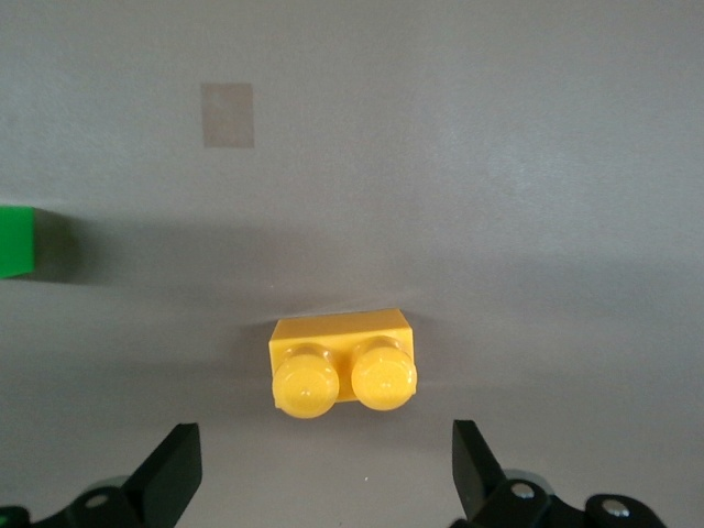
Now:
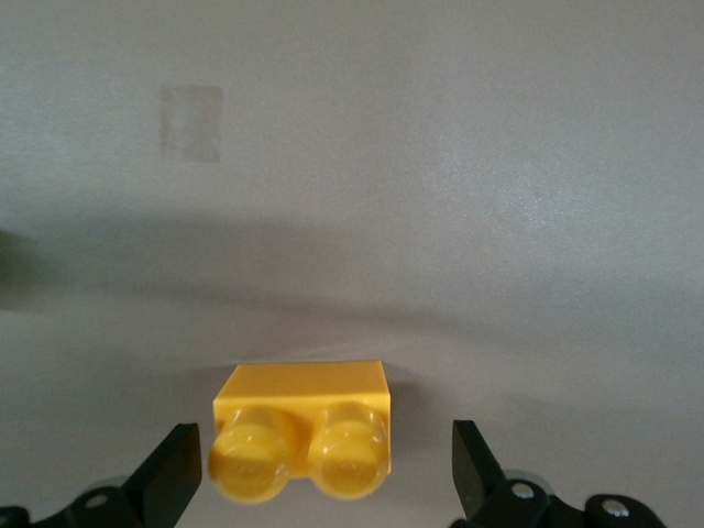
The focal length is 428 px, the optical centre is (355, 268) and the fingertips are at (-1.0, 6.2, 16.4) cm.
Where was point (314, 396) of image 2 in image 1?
[349, 334]
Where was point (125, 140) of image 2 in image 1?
[173, 132]
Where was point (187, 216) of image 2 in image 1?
[229, 195]
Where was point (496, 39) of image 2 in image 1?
[482, 29]
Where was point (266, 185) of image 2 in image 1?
[294, 165]
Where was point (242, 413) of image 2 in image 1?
[293, 350]
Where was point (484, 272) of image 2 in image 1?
[482, 229]
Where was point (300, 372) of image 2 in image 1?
[333, 320]
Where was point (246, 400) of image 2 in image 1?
[295, 341]
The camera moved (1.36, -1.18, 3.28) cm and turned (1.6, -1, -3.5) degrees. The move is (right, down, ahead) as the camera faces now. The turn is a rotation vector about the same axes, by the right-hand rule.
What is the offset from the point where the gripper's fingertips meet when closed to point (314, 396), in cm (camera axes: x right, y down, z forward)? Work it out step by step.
Same point in image 1: (349, 334)
Lens distortion: small
Corrected for the turn = (349, 334) rotated by (-1.6, 1, 3.5) degrees = (352, 346)
Parallax in y = 346 - 396 = -50 px
Pixels from centre = 346 - 268 = 78 px
Depth = (focal length * move down - pixels from centre * move ahead) / parallax = (428 * (-1.18) - 78 * 3.28) / (-50) = (-505.04 - 255.84) / (-50) = -760.88 / (-50) = 15.2 cm
Right of the camera = (x - centre x) * depth / focal length = (314 - 355) * 15.2 / 428 = -1.5 cm
Down from the camera = (y - centre y) * depth / focal length = (396 - 268) * 15.2 / 428 = 4.5 cm
Offset = (right, down, depth) - fingertips = (-1.5, 4.5, 15.2) - (-1.0, 6.2, 16.4) = (-0.5, -1.7, -1.2) cm
Between the fingers? maybe
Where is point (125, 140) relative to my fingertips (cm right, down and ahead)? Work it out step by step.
Same point in image 1: (173, 132)
Lens distortion: small
Corrected for the turn = (173, 132) rotated by (-1.6, 1, 3.5) degrees = (191, 136)
Parallax in x = 191 - 125 = 66 px
Pixels from centre = 191 - 355 = -164 px
Depth = (focal length * move right - pixels from centre * move ahead) / parallax = (428 * 1.36 - (-164) * 3.28) / 66 = (582.08 - (-537.92)) / 66 = 1120 / 66 = 17.0 cm
Right of the camera = (x - centre x) * depth / focal length = (125 - 355) * 17.0 / 428 = -9.1 cm
Down from the camera = (y - centre y) * depth / focal length = (140 - 268) * 17.0 / 428 = -5.1 cm
Offset = (right, down, depth) - fingertips = (-9.1, -5.1, 17.0) - (-1.0, 6.2, 16.4) = (-8.1, -11.3, 0.6) cm
Between the fingers? no
